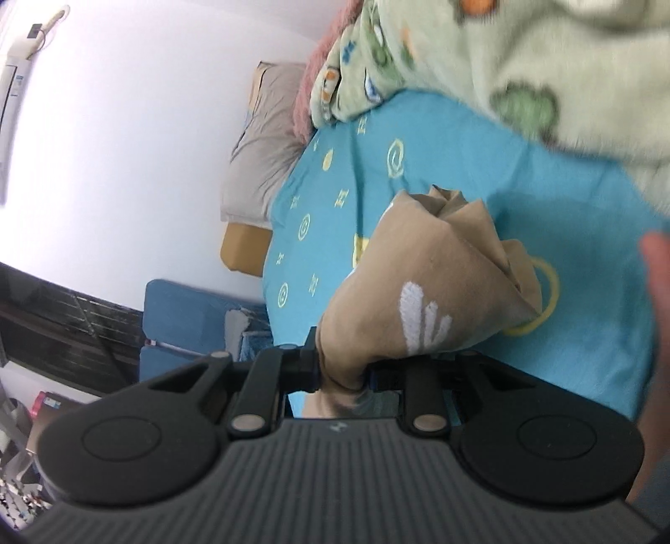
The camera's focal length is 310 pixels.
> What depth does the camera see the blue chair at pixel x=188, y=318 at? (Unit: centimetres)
139.4 cm.
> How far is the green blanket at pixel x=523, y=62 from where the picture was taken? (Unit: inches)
5.9 in.
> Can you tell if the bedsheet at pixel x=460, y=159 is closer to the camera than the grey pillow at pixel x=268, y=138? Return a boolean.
True
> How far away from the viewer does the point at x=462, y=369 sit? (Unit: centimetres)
8.1 cm.
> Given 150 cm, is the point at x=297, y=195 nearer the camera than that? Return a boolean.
True
